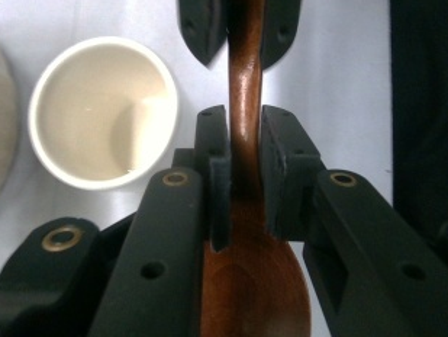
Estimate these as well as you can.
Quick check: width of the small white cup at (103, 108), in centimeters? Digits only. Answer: 6.1
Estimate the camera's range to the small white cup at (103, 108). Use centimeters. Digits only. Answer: 16.8
